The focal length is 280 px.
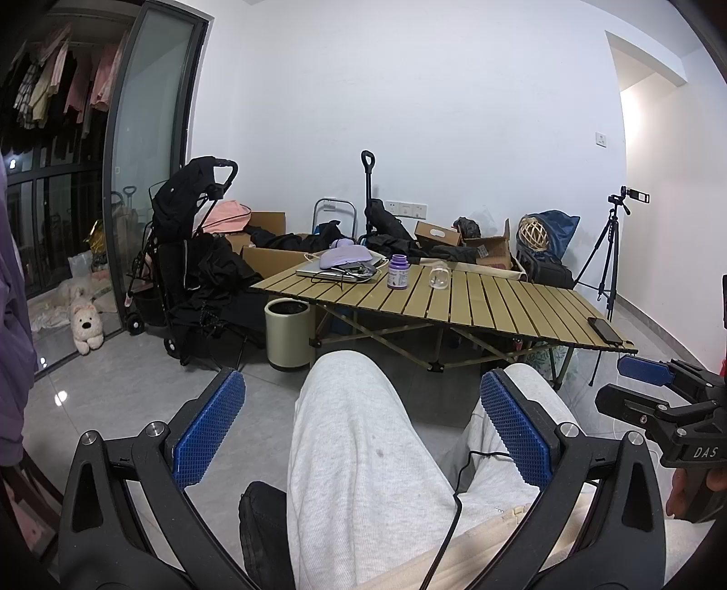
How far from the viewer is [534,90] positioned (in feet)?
3.72

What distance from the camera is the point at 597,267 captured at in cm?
125.7

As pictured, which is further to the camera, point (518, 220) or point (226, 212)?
point (226, 212)

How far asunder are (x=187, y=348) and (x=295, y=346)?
49.6cm

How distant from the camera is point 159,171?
1391 mm

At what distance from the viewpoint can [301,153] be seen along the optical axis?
5.533 feet

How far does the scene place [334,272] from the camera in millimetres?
889

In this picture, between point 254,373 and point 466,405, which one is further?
point 254,373

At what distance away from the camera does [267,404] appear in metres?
0.99

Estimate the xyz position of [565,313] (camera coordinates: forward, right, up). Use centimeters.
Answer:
(70.0, 63.6, -7.9)

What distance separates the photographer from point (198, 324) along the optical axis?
0.98 metres

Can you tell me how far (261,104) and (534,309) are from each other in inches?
82.51

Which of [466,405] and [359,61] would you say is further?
[359,61]

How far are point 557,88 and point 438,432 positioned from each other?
201.9 cm

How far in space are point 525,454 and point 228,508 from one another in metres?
0.87

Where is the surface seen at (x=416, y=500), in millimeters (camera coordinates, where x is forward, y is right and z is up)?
(205, 53, -201)

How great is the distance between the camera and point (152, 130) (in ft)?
4.03

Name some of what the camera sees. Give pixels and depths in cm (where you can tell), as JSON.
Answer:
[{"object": "laptop", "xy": [332, 270], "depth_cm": 90.2}, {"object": "phone", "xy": [605, 330]}, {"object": "tabletop", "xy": [500, 300], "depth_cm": 79.7}, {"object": "bin", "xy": [289, 334], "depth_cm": 112.2}]
